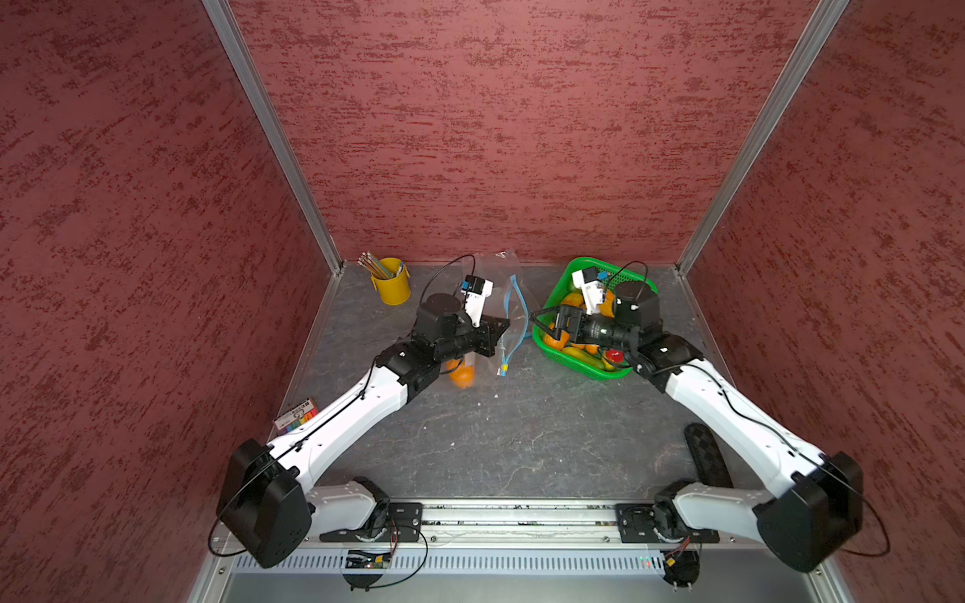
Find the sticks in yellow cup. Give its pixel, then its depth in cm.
(366, 259), 99.8 cm
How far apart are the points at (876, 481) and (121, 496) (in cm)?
124.0
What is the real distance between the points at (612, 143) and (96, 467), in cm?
114.9
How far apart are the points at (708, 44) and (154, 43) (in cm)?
103.1
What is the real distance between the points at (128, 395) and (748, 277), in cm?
131.5
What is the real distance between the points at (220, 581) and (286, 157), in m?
0.94
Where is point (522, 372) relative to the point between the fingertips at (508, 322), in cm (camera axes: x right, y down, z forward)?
4.5, 14.8, 22.0
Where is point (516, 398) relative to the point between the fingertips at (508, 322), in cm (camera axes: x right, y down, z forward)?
2.8, 20.6, 17.5
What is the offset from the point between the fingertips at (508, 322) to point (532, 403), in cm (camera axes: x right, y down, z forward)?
6.7, 21.6, 16.8
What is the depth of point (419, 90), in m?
0.83
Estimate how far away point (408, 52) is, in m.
0.77
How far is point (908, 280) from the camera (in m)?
0.59
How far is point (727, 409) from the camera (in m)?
0.48
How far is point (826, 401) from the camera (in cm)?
73.9
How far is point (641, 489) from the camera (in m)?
0.80
